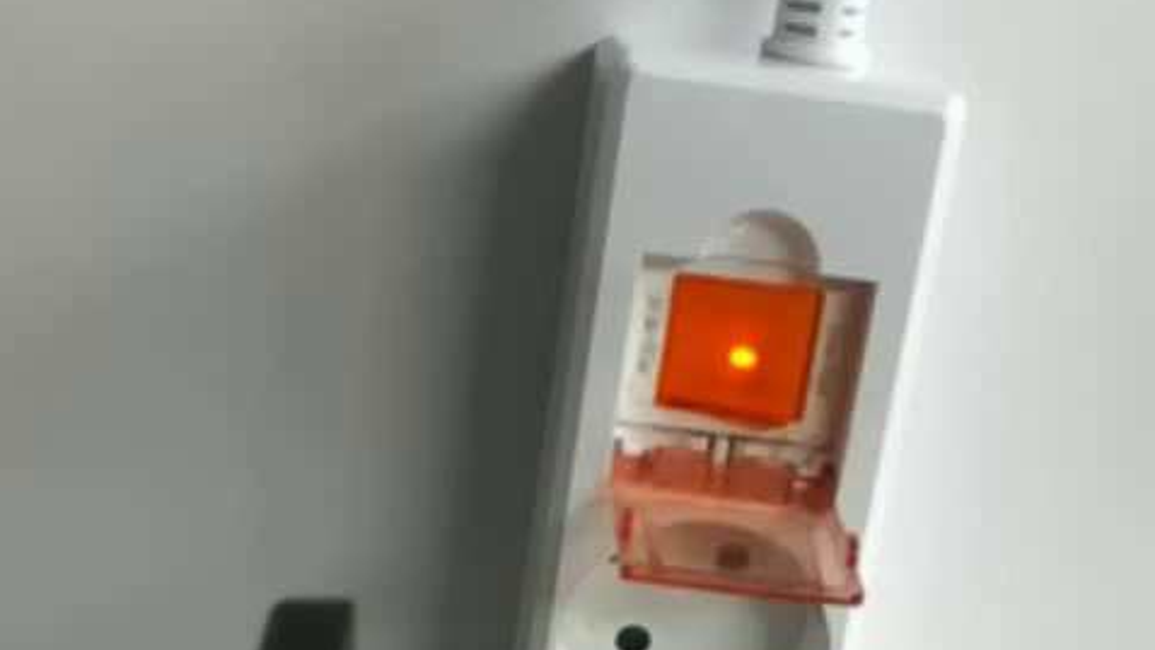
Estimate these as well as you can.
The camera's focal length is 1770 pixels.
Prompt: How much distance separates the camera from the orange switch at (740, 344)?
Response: Estimated at 25cm.

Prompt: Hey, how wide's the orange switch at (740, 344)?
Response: Around 2cm across.

